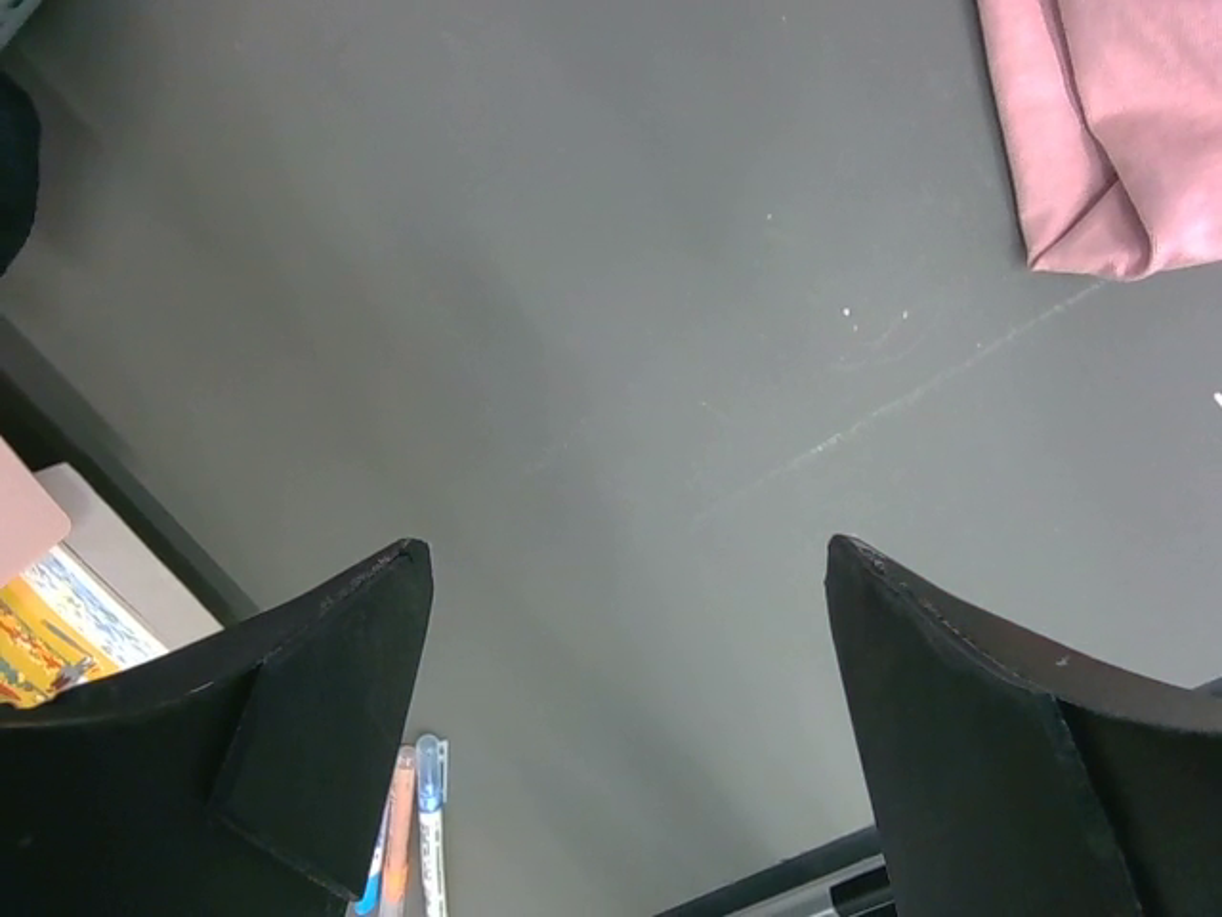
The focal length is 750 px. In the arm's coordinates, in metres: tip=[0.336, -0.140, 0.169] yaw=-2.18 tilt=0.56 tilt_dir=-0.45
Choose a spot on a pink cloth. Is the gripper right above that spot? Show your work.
Pink cloth: pixel (1104, 85)
Where the gripper would land: (669, 386)
Gap right in the picture ≈ 0.138 m
Gap up in the picture ≈ 0.103 m
Picture right, in the arm's axes = (cos(yaw), sin(yaw)) = (cos(-2.18), sin(-2.18)) = (-0.572, -0.820)
Picture up, in the arm's axes = (-sin(yaw), cos(yaw)) = (0.820, -0.572)
Move = gap right · picture right + gap up · picture up = 0.138 · (-0.572, -0.820) + 0.103 · (0.820, -0.572) = (0.006, -0.172) m
Target = tip + move = (0.336, -0.140) + (0.006, -0.172) = (0.342, -0.312) m
Distance to move = √(0.006² + (-0.172)²) = 0.172 m
Lined up (within 0.02 m)? 0.172 ≥ 0.02, so no
